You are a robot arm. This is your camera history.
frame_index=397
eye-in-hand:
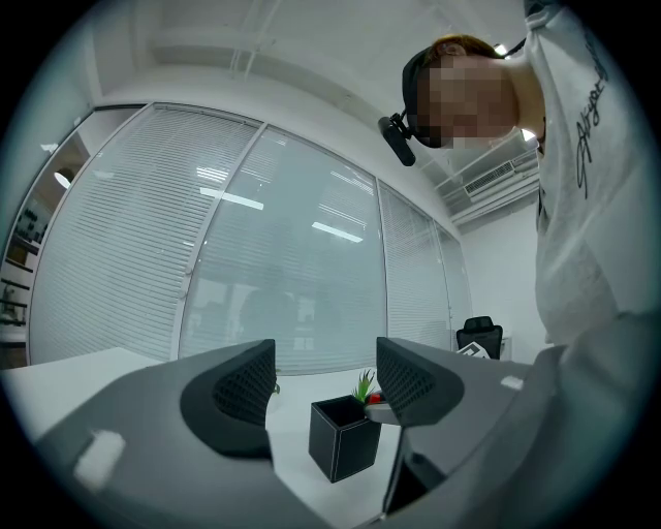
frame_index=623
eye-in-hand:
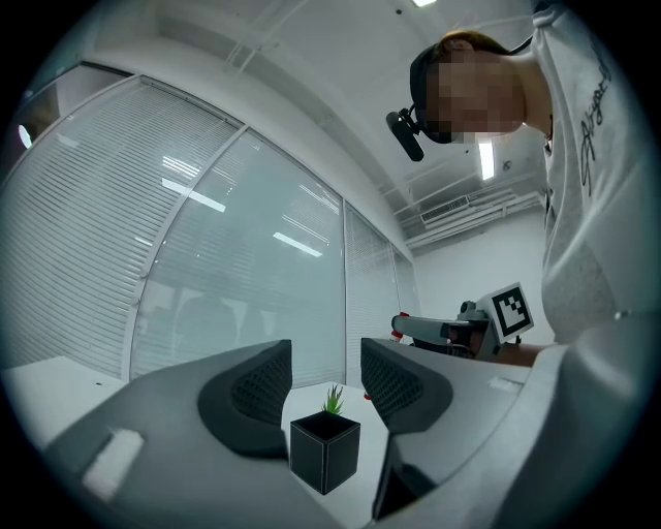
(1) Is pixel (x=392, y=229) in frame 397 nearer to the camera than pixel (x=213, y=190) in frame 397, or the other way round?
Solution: Pixel (x=213, y=190) in frame 397.
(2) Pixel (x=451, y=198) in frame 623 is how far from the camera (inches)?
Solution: Approximately 100.8 inches.
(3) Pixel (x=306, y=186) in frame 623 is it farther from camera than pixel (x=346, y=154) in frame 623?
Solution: No.
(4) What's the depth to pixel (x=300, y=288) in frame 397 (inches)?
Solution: Approximately 28.8 inches.
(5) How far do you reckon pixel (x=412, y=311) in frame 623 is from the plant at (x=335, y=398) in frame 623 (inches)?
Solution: Approximately 88.1 inches.
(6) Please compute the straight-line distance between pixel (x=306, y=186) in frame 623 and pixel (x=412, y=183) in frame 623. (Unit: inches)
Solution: Approximately 85.8 inches.
